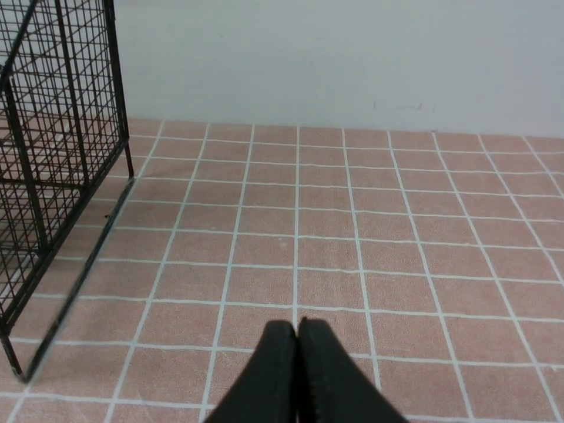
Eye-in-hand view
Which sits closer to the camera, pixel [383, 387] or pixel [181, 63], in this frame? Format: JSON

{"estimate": "pixel [383, 387]"}

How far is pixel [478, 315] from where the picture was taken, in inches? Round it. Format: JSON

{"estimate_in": 14}

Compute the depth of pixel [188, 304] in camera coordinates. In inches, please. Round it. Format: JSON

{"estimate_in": 14}

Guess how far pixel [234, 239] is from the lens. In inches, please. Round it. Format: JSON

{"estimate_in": 16}

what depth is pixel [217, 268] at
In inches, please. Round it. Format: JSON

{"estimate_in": 15}

